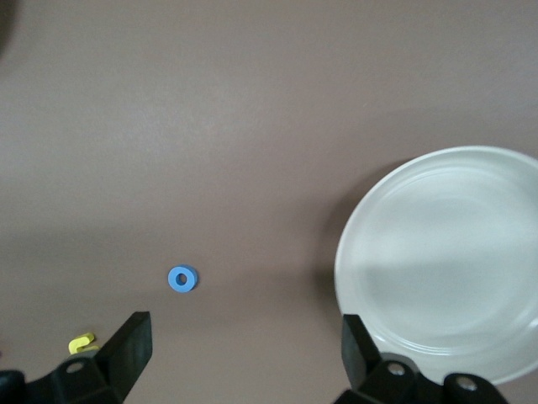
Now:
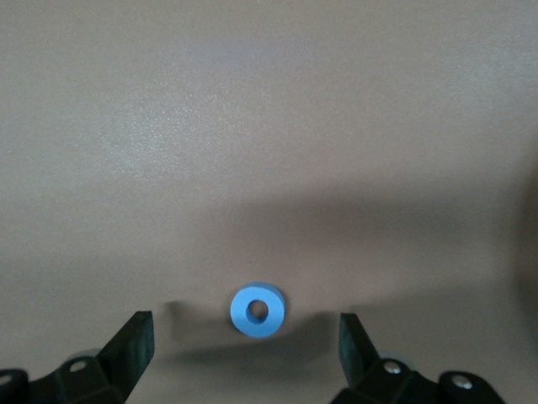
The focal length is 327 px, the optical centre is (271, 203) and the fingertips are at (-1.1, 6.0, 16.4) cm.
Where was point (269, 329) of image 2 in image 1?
[186, 288]
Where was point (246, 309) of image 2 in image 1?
[176, 277]
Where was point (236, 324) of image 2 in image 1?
[170, 284]
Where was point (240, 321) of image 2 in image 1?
[172, 283]
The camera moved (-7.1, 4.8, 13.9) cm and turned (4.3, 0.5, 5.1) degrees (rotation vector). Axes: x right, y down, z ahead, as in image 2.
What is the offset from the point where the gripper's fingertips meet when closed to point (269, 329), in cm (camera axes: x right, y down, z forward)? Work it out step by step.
Same point in image 1: (186, 288)
Lens distortion: small
Corrected for the turn = (186, 288) rotated by (-4.3, -0.5, -5.1) degrees = (190, 323)
Parallax in x = 190 - 269 = -79 px
Pixels from centre = 190 - 271 = -81 px
Depth = (focal length × move right - pixels from centre × move ahead) / parallax = (327 × (-7.1) - (-81) × 13.9) / (-79) = (-2321.7 - (-1125.9)) / (-79) = -1195.8 / (-79) = 15.1 cm
Right of the camera = (x - centre x) × depth / focal length = (269 - 271) × 15.1 / 327 = -0.1 cm
Down from the camera = (y - centre y) × depth / focal length = (329 - 203) × 15.1 / 327 = 5.8 cm
Offset = (right, down, depth) - fingertips = (-0.1, 5.8, 15.1) - (-1.1, 6.0, 16.4) = (1.0, -0.2, -1.3) cm
Would closing now pinch that exact spot? yes
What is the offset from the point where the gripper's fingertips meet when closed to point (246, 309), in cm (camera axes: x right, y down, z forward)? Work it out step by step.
Same point in image 1: (176, 277)
Lens distortion: small
Corrected for the turn = (176, 277) rotated by (-4.3, -0.5, -5.1) degrees = (179, 312)
Parallax in x = 179 - 246 = -67 px
Pixels from centre = 179 - 271 = -92 px
Depth = (focal length × move right - pixels from centre × move ahead) / parallax = (327 × (-7.1) - (-92) × 13.9) / (-67) = (-2321.7 - (-1278.8)) / (-67) = -1042.9 / (-67) = 15.6 cm
Right of the camera = (x - centre x) × depth / focal length = (246 - 271) × 15.6 / 327 = -1.2 cm
Down from the camera = (y - centre y) × depth / focal length = (309 - 203) × 15.6 / 327 = 5.1 cm
Offset = (right, down, depth) - fingertips = (-1.2, 5.1, 15.6) - (-1.1, 6.0, 16.4) = (-0.1, -0.9, -0.8) cm
Would closing now pinch that exact spot? maybe
